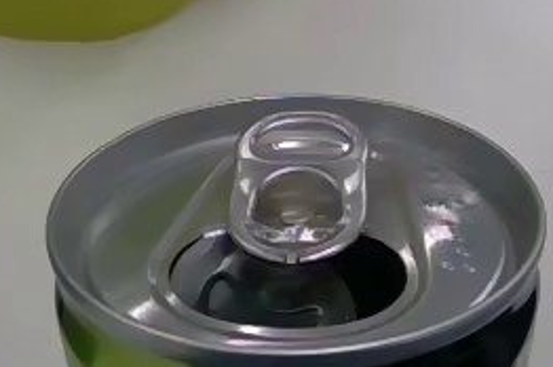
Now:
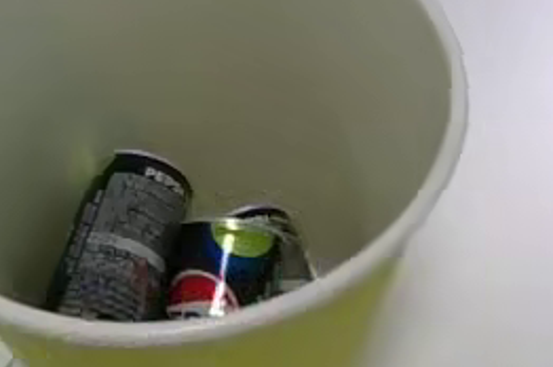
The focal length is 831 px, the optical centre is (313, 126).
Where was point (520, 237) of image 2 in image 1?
out of view
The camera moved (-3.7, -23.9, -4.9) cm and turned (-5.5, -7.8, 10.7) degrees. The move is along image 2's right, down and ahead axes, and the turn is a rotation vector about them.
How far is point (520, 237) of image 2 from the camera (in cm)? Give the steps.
Same point in image 1: out of view, so can't triangulate
Estimated depth ≈ 51.6 cm
